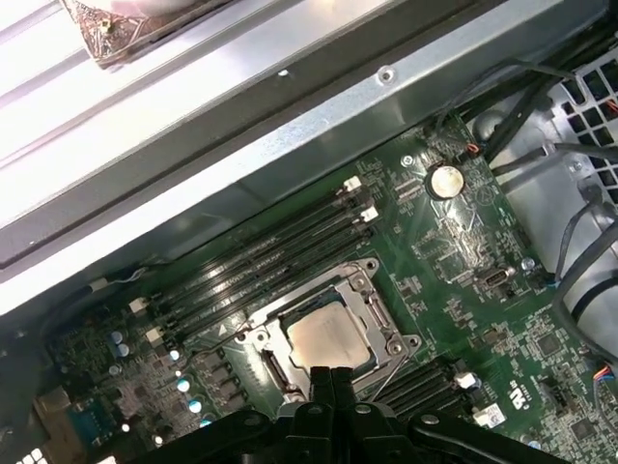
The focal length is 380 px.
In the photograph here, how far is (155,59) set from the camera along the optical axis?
0.878 feet

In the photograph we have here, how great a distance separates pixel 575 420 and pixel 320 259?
0.193 metres

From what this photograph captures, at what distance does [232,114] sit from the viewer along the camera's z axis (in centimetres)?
9.3

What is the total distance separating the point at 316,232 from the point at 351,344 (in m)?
0.072

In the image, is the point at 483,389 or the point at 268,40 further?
the point at 268,40

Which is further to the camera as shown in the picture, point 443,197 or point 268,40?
point 268,40

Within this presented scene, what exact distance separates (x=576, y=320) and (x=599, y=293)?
0.022 meters

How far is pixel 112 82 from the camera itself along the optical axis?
0.268m

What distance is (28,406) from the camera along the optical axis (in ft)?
0.634

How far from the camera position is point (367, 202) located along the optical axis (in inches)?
9.30

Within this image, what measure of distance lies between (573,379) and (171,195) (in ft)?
0.888

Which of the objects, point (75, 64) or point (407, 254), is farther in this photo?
point (75, 64)

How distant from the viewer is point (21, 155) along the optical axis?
268mm

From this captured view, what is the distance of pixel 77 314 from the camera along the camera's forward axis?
235 mm

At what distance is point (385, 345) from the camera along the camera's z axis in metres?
0.236

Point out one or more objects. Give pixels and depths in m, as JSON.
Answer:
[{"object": "silvery cpu cover", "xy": [375, 312], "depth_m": 0.236}]

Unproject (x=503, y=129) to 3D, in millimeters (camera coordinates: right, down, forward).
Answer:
(129, -70, 249)

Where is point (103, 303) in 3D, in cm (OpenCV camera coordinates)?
(-13.0, 4.3, 24.4)
